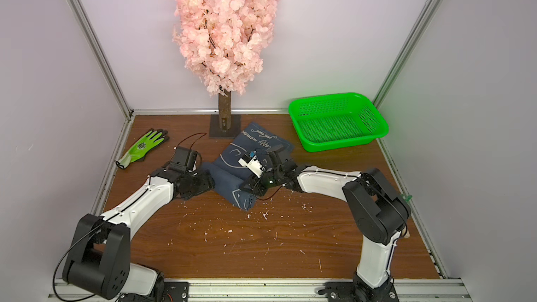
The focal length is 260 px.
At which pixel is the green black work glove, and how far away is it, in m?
(155, 137), 1.115 m
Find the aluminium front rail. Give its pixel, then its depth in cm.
(299, 297), 76.0 cm
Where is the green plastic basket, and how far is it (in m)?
(339, 121), 1.189 m
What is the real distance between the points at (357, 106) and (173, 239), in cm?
95.9
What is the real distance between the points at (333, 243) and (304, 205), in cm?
15.1
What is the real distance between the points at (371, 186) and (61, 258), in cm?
61.0
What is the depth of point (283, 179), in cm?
74.7
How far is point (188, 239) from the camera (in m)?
0.861
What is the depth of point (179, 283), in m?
0.769
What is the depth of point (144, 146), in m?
1.095
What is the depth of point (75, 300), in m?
0.439
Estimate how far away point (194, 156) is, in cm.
73.7
